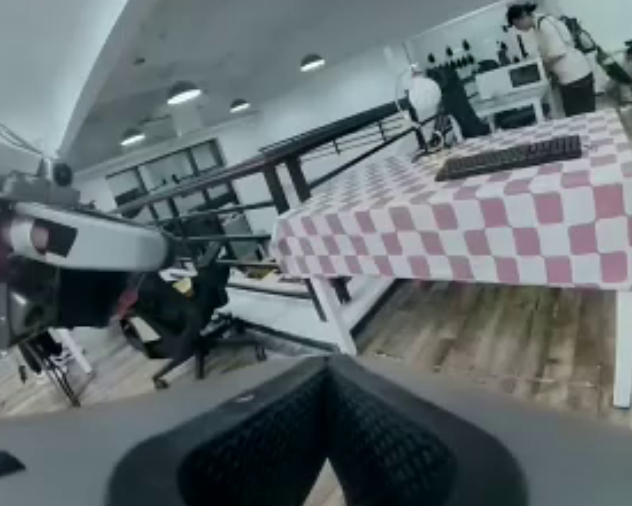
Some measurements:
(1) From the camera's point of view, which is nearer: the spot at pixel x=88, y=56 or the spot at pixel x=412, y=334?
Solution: spot at pixel x=412, y=334
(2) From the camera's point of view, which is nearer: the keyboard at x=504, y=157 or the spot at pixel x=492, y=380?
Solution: keyboard at x=504, y=157
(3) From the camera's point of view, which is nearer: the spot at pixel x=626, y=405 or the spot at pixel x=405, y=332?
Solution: spot at pixel x=626, y=405
